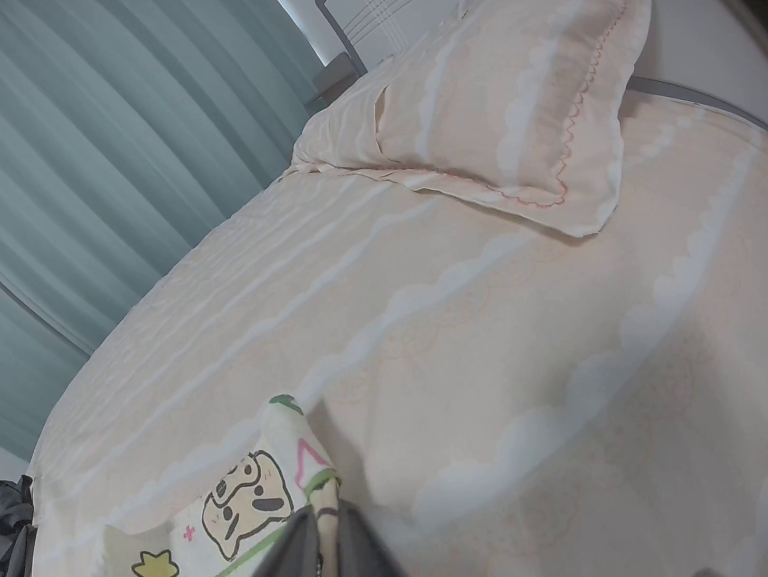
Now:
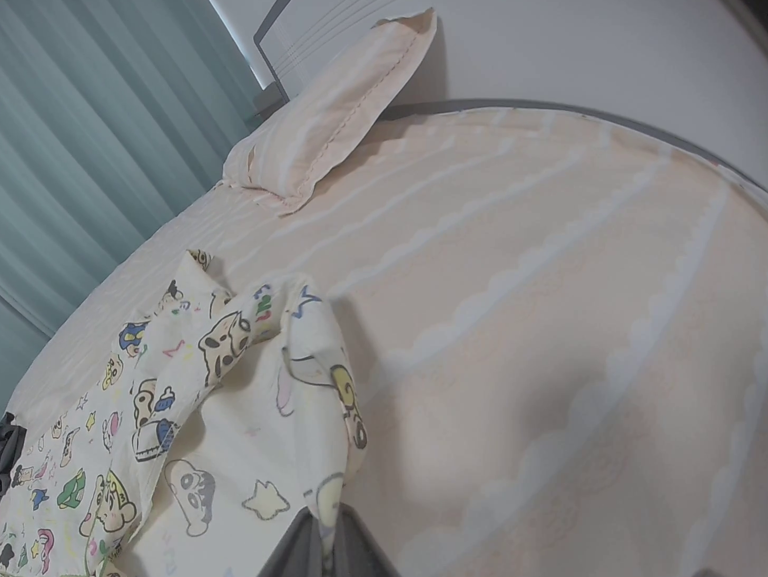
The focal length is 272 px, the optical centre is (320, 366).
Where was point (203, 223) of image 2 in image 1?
[281, 227]
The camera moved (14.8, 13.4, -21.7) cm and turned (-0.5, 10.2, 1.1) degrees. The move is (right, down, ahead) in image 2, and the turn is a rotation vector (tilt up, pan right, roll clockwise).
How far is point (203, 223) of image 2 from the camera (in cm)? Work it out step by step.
Same point in image 1: (281, 227)
Lens distortion: too large to triangulate
Depth ≈ 53.3 cm
